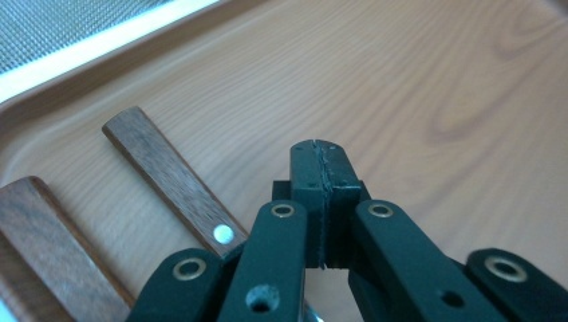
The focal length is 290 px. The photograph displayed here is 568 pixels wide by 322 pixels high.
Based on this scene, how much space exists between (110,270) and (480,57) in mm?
238

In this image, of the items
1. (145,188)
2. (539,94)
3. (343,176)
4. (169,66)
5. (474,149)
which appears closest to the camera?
(343,176)

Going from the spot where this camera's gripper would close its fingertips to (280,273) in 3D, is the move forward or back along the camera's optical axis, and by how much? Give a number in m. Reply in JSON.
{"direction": "back", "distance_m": 0.057}

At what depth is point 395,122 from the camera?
0.505 ft

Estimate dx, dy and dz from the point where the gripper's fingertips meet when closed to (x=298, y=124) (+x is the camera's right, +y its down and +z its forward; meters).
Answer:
(-0.003, -0.020, 0.028)

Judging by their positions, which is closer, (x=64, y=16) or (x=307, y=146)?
(x=307, y=146)

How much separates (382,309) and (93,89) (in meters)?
0.130

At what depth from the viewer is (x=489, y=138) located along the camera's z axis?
165 mm

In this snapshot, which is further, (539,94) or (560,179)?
(539,94)

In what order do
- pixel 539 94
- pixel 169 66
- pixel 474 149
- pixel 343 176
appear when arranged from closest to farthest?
pixel 343 176 → pixel 169 66 → pixel 474 149 → pixel 539 94

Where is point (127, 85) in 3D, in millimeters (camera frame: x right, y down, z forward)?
(-68, -33, 126)

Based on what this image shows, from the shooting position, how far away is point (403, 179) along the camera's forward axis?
0.141 m

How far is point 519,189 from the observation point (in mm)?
155

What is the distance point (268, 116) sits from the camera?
138 mm

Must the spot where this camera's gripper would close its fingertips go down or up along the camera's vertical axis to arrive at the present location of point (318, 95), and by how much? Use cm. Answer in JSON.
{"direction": "up", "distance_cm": 3.5}

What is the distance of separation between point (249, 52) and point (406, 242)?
0.122 meters

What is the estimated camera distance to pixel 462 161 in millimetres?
154

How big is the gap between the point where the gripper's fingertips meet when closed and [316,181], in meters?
0.029

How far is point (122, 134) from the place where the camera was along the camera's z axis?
113 mm

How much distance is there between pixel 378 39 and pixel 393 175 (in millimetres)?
89

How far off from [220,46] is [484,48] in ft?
0.584

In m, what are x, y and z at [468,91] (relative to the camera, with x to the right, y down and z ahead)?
(0.113, -0.042, 0.177)

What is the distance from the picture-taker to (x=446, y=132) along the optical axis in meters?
0.160

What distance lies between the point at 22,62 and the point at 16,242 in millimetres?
82

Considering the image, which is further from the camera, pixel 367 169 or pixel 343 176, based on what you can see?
pixel 367 169

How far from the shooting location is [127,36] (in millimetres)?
141

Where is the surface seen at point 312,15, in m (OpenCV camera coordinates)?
(0.017, -0.086, 0.171)
